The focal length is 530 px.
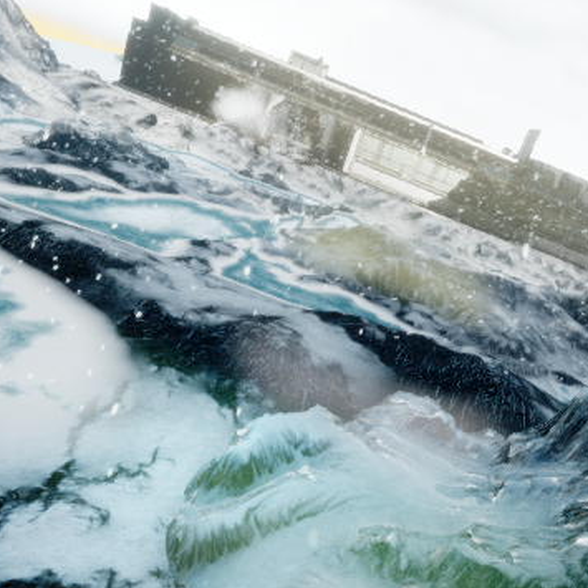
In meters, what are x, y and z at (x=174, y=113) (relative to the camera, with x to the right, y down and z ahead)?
(-6.05, -9.58, 30.60)

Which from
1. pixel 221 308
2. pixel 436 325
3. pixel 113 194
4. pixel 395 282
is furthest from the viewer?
pixel 113 194

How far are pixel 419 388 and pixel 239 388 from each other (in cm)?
373

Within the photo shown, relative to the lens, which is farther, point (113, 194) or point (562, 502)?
point (113, 194)

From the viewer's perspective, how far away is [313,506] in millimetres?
6292

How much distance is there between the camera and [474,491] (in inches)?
255

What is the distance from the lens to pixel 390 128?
40.2 metres

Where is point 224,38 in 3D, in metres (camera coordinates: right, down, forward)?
(-3.93, -15.71, 35.11)

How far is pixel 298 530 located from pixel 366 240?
44.4ft

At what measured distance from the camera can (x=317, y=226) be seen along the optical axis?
73.0 feet

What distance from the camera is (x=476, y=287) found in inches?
691

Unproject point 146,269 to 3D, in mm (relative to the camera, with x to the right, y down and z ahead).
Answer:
(-3067, -499, 12262)

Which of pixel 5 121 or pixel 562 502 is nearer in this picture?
pixel 562 502

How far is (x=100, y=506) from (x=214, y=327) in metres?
4.54

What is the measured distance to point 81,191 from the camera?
16701 millimetres

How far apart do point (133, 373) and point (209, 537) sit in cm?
388

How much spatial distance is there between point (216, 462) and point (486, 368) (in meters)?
6.59

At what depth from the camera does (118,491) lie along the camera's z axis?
6514mm

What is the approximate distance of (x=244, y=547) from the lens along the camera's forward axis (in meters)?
5.85

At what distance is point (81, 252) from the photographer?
12.1 metres

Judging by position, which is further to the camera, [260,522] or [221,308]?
[221,308]

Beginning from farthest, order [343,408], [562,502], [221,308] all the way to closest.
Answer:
[221,308] > [343,408] > [562,502]

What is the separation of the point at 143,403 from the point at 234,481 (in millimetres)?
2349
